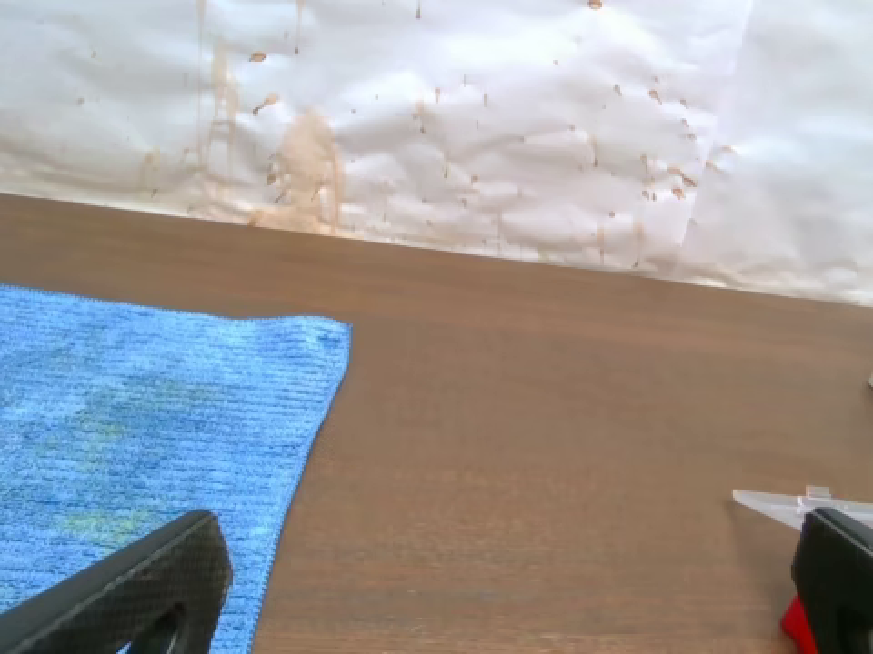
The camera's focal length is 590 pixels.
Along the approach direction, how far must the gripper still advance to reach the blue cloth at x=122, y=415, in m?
approx. 0.195 m

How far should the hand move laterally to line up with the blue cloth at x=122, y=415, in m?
0.229 m left

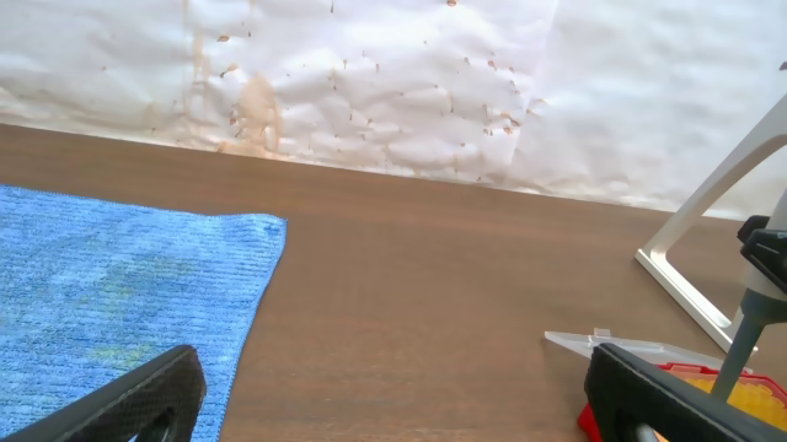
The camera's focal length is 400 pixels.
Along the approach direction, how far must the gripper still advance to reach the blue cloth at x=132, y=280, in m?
approx. 0.195 m

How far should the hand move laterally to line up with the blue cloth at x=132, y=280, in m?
0.229 m left

